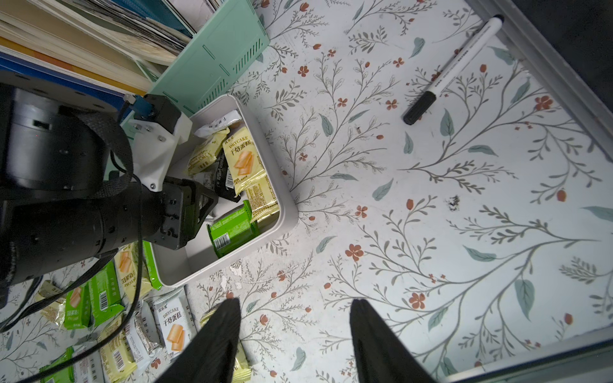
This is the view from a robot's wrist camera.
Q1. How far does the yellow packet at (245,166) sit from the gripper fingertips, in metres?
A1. Estimated at 0.201 m.

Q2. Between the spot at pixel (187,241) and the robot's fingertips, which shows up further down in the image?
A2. In the image, the robot's fingertips appear further down.

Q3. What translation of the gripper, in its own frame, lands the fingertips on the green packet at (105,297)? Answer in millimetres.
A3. Shift 313 mm left, 217 mm down and 172 mm forward.

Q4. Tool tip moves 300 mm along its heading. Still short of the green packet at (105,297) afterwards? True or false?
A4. False.

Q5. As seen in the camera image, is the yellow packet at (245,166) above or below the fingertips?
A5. The yellow packet at (245,166) appears above the fingertips in the camera image.

